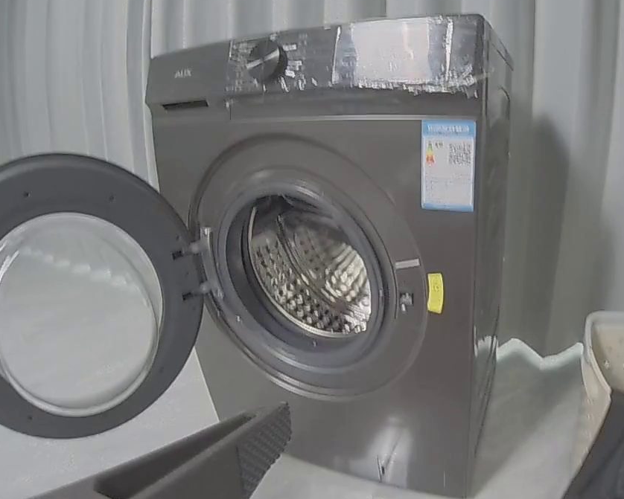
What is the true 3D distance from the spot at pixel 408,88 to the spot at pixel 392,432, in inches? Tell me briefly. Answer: Looks like 22.0 inches.
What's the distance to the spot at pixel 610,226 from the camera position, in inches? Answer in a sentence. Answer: The spot at pixel 610,226 sits about 31.8 inches away.
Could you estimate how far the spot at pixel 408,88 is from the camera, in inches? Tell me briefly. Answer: Estimated at 16.7 inches.
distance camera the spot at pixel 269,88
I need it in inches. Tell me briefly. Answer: Depth: 20.9 inches.
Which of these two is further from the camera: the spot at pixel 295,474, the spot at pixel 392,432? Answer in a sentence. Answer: The spot at pixel 295,474 is further.
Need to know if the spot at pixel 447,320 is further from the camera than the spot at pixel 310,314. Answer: no
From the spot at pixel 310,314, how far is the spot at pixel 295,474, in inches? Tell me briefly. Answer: Close to 14.1 inches.
